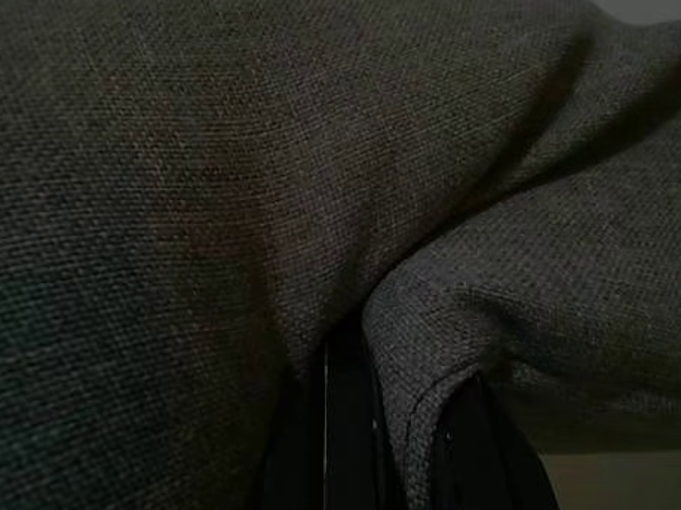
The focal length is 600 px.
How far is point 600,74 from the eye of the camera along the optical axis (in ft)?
0.363

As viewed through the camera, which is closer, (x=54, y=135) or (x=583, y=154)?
(x=54, y=135)

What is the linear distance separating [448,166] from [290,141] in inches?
0.97

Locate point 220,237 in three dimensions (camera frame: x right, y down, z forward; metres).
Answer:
(-0.015, -0.002, 0.075)

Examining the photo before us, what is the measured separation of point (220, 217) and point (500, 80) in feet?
0.174

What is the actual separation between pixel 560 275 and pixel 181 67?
0.060 meters

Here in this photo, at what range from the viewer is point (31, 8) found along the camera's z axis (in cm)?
7.8

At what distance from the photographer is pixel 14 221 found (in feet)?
0.206

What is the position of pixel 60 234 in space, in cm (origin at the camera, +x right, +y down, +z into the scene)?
(-3.0, -0.2, 6.4)

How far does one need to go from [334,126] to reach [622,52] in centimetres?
6.3

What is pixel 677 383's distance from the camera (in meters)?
0.093

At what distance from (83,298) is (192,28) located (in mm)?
43

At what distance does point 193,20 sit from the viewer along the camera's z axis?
85 millimetres

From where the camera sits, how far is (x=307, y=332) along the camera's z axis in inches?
3.36

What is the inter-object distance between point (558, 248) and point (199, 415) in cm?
5.7

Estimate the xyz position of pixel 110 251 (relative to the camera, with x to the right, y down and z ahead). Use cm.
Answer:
(-2.5, 0.0, 6.5)

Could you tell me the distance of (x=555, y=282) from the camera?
0.086 meters

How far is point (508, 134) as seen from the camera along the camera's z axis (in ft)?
0.318

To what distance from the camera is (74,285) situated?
0.205 feet

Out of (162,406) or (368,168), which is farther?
(368,168)

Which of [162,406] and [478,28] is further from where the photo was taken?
[478,28]
